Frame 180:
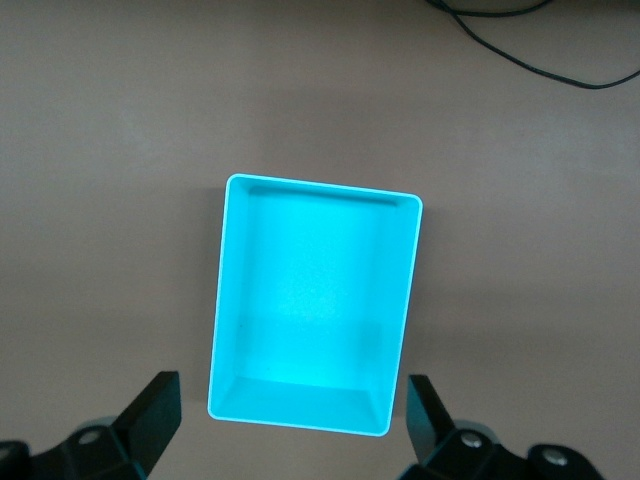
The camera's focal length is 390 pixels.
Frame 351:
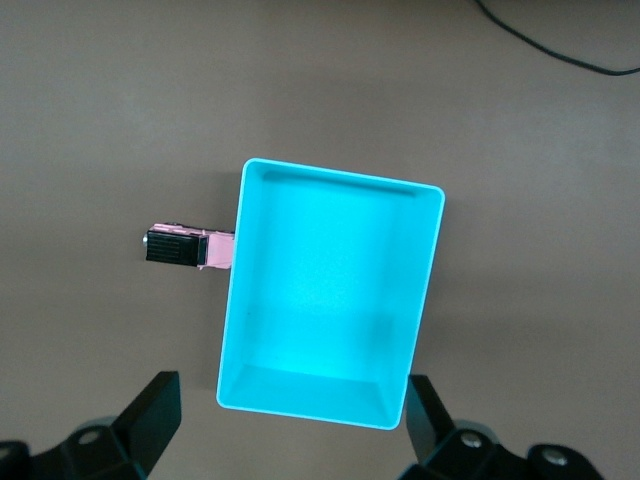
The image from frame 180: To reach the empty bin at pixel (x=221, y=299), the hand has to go left.
